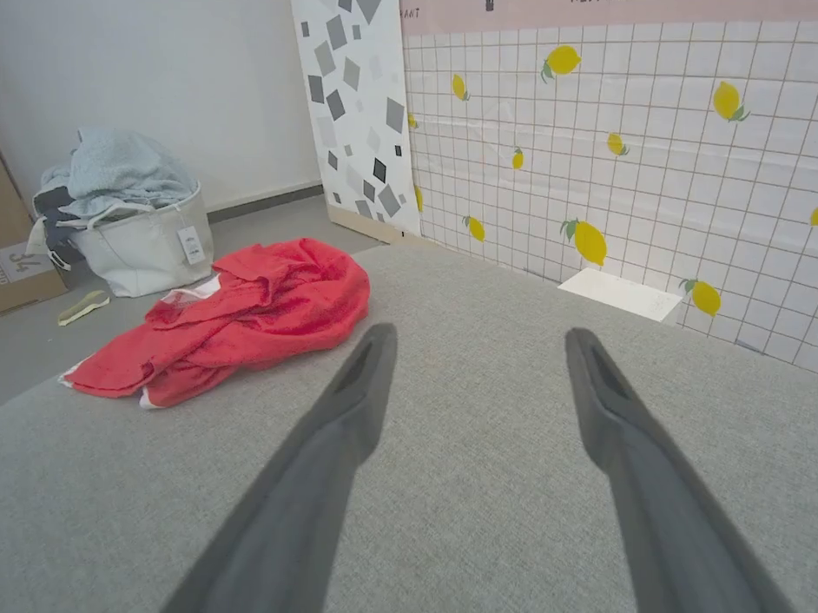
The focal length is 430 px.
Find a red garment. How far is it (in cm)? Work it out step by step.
Pixel: (286, 307)
Edge pixels: (64, 379), (363, 270)
Size in pixels = √((363 − 64)² + (379 − 270)²) = 318 px
Physical size ≈ 26.7 cm
Depth = focal length × physical size ÷ size in pixels = 430 × 26.7 ÷ 318 = 36.1 cm
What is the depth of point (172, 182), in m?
1.29
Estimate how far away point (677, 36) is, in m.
0.69
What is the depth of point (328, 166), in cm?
157.7
